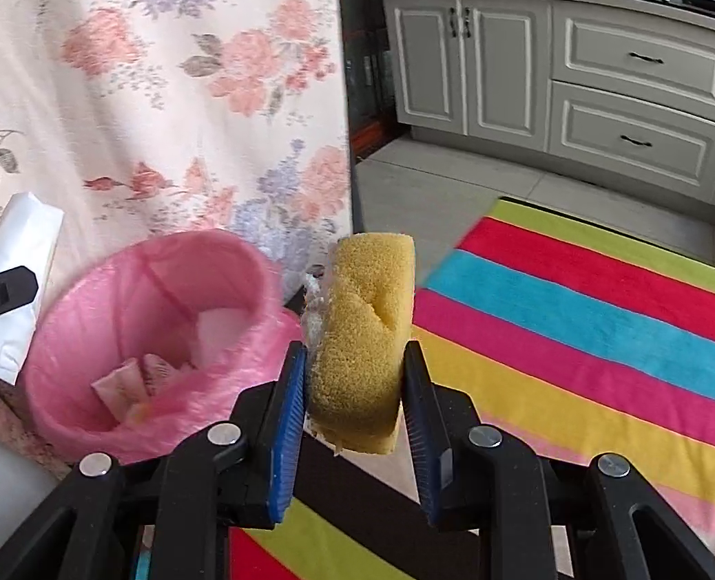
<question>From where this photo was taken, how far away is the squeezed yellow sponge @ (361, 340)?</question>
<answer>I'd estimate 117mm.</answer>
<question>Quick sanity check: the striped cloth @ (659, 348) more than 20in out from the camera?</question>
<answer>No.</answer>
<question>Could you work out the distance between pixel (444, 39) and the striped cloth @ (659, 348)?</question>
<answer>Just about 1663mm.</answer>
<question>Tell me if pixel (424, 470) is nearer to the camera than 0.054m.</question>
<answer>No.</answer>
